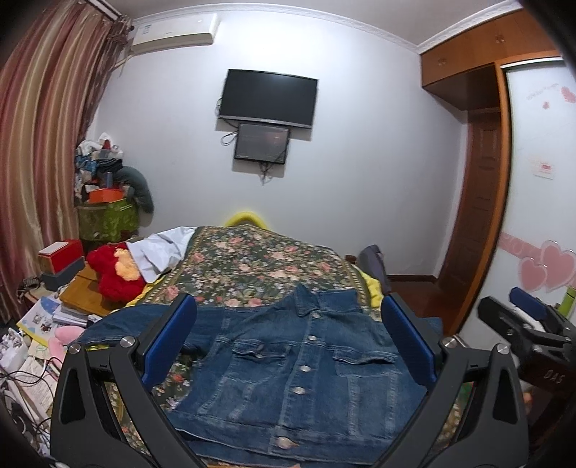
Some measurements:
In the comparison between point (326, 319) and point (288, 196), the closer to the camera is point (326, 319).
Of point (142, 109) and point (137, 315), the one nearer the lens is point (137, 315).
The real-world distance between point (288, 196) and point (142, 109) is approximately 1.6 m.
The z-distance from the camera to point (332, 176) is 1.8 m.
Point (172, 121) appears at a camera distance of 1.5 m.
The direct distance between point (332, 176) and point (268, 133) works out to 0.6 m.
